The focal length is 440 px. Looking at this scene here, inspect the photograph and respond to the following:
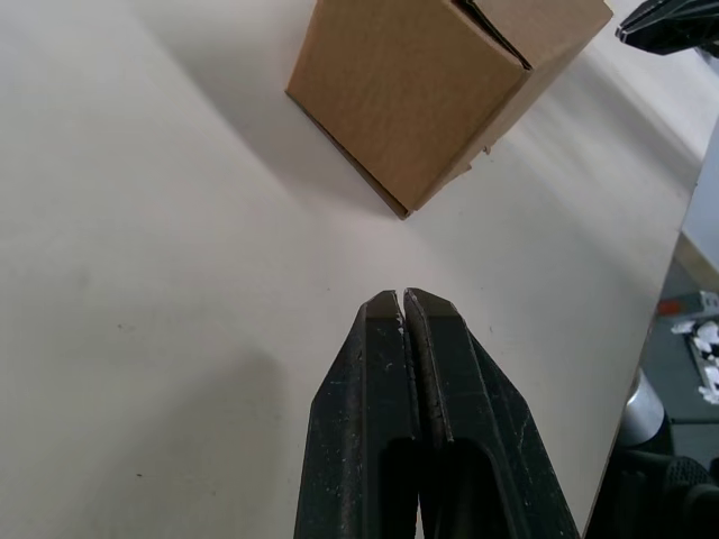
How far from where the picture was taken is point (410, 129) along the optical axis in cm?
14.0

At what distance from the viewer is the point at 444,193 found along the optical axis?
7.10 inches

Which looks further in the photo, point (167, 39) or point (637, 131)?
point (637, 131)

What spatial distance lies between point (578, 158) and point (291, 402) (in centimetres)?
22.5

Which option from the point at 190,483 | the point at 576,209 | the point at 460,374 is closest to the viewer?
the point at 460,374

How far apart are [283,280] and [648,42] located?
0.769ft

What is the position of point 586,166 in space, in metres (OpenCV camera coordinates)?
(0.132, -0.059, 0.254)

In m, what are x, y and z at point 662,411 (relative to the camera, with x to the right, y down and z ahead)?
(0.269, 0.128, 0.385)

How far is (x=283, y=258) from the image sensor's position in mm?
130

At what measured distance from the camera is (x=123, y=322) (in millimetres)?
100

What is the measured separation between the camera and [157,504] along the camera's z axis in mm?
87

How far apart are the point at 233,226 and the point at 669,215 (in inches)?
11.02

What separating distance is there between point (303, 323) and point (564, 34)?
0.395 ft

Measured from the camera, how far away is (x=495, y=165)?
20.9 cm

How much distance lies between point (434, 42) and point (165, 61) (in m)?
0.088

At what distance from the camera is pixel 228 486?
9.4cm

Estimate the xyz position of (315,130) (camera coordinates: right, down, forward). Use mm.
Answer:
(-16, -51, 162)

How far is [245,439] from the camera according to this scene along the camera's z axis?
100mm

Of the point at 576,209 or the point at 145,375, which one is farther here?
the point at 576,209

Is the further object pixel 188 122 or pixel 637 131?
pixel 637 131

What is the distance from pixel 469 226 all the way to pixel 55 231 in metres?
0.139

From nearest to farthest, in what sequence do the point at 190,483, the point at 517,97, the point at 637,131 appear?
the point at 190,483
the point at 517,97
the point at 637,131

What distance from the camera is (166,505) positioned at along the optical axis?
3.44 inches
